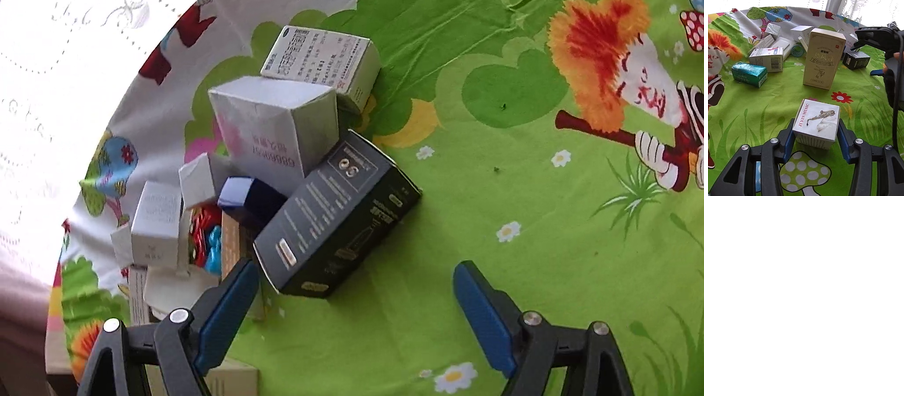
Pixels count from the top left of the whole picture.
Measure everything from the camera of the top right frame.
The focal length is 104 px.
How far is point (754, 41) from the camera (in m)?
0.226
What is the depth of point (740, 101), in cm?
13.3
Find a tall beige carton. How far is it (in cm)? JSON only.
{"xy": [824, 58], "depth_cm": 14.8}
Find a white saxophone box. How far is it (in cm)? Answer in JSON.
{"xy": [818, 122], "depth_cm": 8.5}
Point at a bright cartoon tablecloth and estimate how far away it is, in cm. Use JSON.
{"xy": [733, 111], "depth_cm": 11.7}
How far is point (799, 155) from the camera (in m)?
0.104
